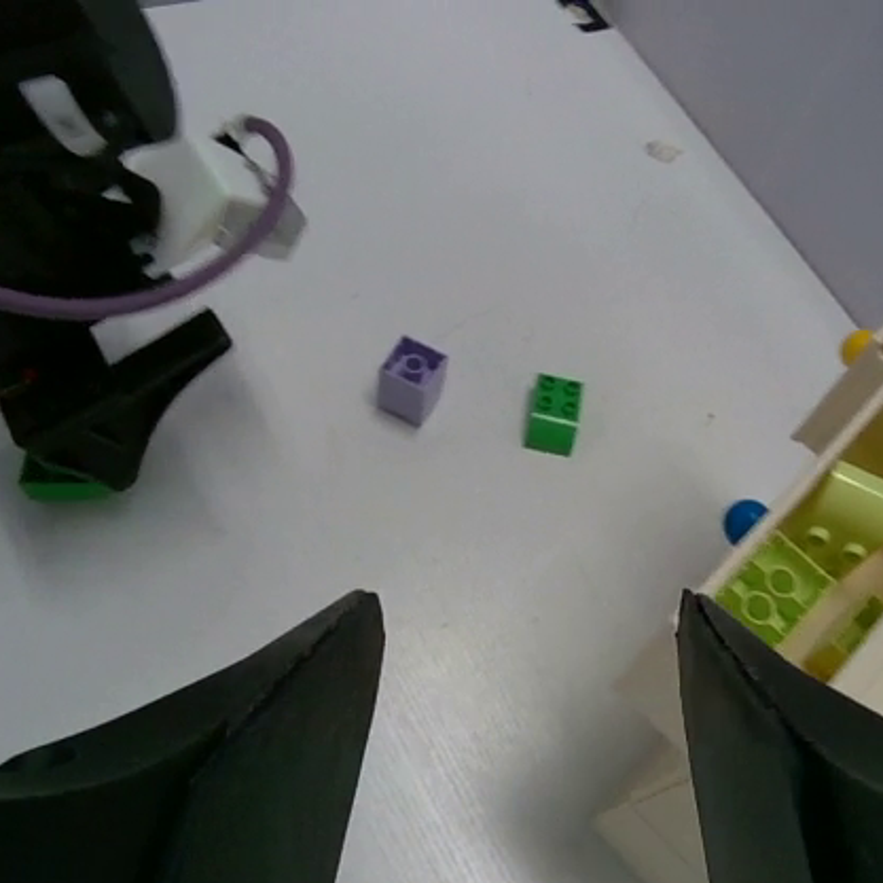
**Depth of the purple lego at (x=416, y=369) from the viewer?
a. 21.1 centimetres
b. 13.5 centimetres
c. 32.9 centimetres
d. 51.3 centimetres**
d

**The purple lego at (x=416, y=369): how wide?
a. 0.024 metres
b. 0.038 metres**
b

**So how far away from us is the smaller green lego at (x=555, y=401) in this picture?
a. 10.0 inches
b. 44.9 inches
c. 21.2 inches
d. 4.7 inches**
c

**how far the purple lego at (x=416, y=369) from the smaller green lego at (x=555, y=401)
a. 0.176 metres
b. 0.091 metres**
b

